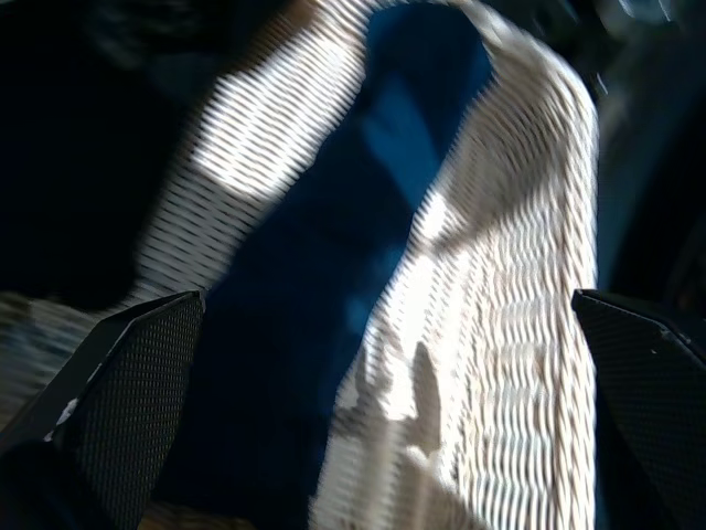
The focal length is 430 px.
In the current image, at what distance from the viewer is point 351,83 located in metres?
0.26

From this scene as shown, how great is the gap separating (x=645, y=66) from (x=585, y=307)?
0.699 ft

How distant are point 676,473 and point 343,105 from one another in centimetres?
23.6

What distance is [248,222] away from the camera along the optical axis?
22.8 centimetres

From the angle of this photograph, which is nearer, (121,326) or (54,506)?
(54,506)

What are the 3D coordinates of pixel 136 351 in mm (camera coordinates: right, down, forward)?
(-38, 16, 76)

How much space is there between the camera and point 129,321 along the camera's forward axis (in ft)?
0.26

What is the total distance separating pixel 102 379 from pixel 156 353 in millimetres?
19

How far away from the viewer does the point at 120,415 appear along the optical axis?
0.230 feet

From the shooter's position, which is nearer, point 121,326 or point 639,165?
point 121,326

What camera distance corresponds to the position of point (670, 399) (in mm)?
73

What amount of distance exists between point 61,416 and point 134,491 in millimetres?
23

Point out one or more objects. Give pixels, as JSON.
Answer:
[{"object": "navy strip", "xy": [332, 287]}]

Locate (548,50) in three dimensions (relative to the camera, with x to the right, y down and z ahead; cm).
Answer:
(11.9, -12.9, 25.7)

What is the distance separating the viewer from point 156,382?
0.08 metres

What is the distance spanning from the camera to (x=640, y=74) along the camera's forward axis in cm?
24.1

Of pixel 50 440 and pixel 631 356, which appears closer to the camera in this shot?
pixel 50 440

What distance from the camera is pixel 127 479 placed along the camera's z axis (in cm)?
7.1
